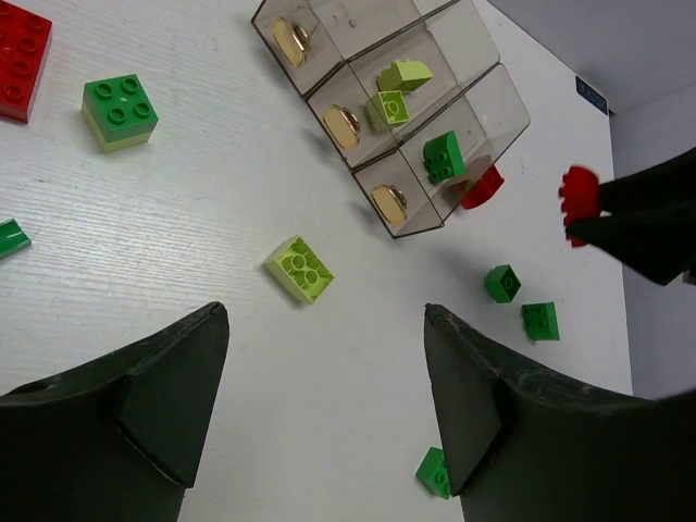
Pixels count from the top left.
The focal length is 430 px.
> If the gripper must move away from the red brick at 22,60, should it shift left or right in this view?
right
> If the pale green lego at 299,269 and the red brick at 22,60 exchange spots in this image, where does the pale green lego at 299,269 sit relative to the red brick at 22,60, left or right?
left
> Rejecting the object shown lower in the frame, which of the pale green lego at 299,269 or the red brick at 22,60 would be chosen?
the red brick
